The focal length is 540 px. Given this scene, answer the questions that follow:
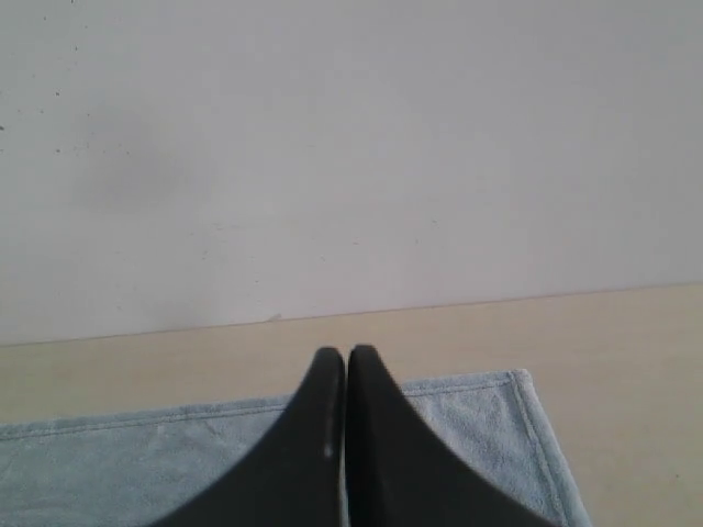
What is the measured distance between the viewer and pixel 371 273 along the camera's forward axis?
0.709 meters

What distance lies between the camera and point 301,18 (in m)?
0.564

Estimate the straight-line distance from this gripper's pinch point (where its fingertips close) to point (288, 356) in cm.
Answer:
57.2

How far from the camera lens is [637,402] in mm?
519

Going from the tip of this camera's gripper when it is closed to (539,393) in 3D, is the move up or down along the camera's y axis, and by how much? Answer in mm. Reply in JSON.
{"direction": "down", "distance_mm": 122}

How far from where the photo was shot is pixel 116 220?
2.301ft

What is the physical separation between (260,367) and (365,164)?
27.8cm

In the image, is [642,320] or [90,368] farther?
[90,368]

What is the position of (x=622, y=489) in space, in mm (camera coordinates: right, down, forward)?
(219, 200, 440)

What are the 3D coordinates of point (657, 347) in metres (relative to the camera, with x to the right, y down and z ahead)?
(0.328, 0.114, 0.584)

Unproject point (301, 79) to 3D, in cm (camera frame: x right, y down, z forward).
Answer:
(-5.3, -17.6, 59.4)

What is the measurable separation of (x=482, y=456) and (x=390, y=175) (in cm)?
31.9

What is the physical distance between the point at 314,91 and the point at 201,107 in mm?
132

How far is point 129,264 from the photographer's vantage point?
732mm

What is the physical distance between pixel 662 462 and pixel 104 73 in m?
0.670

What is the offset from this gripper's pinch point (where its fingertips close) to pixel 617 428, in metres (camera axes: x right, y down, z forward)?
(0.243, 0.138, 0.374)

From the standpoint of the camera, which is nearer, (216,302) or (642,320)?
(642,320)

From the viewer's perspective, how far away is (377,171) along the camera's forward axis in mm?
639

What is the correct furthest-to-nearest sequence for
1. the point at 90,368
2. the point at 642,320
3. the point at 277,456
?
the point at 90,368
the point at 642,320
the point at 277,456

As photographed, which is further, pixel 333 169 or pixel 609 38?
pixel 333 169

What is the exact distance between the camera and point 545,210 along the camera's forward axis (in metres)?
0.646

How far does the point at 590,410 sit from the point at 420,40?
404 mm

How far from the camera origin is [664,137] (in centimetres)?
59.5

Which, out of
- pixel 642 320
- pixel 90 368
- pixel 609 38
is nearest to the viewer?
pixel 609 38

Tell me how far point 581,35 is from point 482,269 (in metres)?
0.289

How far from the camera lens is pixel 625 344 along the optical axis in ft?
1.953

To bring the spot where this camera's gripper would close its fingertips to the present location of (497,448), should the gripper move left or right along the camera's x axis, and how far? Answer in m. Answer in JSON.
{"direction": "right", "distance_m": 0.132}
